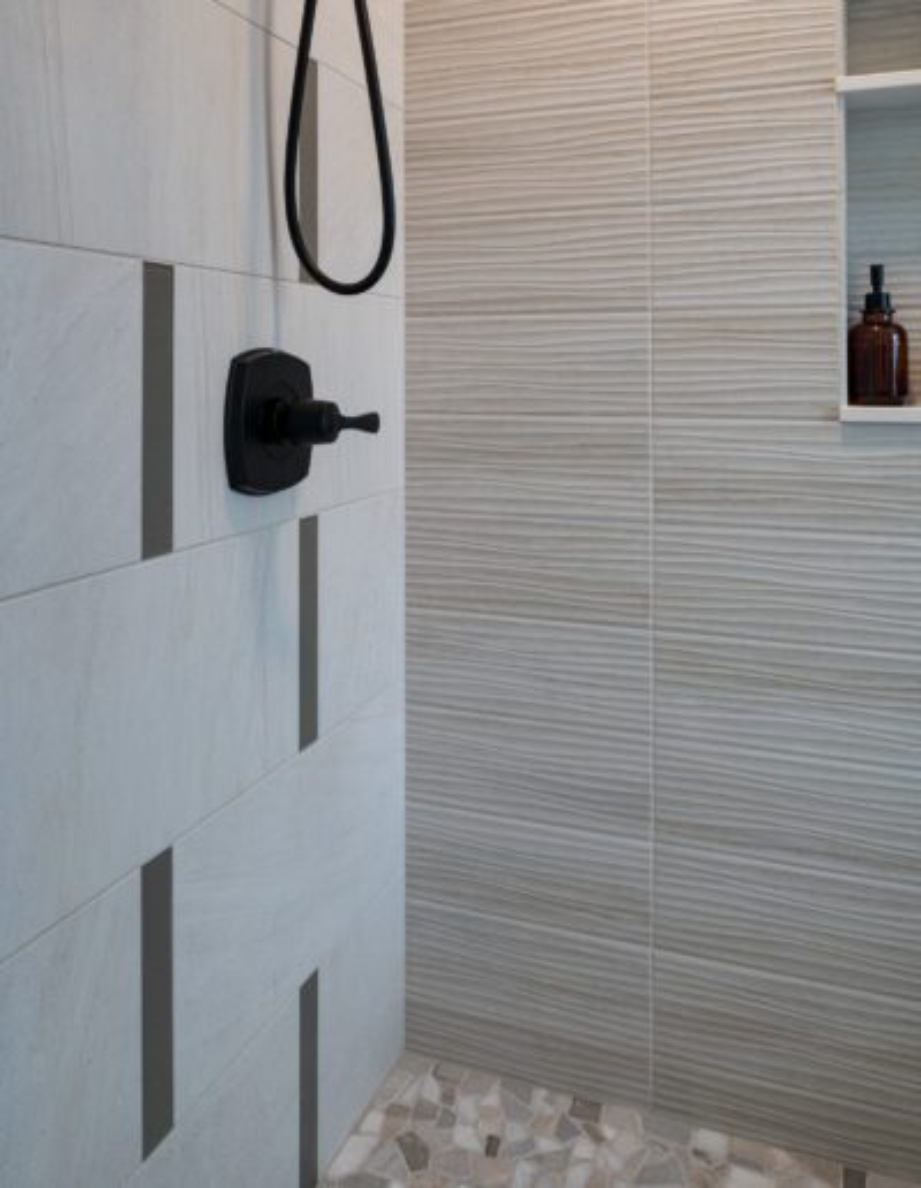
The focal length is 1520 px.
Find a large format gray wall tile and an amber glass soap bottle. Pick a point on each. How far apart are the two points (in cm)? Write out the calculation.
Large format gray wall tile: at (282, 885), depth ≈ 185.5 cm
Amber glass soap bottle: at (878, 351), depth ≈ 196.4 cm
Difference across the image ≈ 101.1 cm
Depth difference = 196.4 - 185.5 = 10.9 cm
Straight-line distance = √(difference across the image² + depth difference²) = √(101.1² + 10.9²) = 101.7 cm
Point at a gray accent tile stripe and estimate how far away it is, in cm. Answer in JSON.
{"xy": [157, 998], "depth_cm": 162.8}
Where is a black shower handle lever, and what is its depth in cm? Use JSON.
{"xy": [277, 422], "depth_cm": 175.0}
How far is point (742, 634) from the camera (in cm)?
202.4
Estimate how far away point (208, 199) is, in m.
1.660
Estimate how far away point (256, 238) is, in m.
1.748
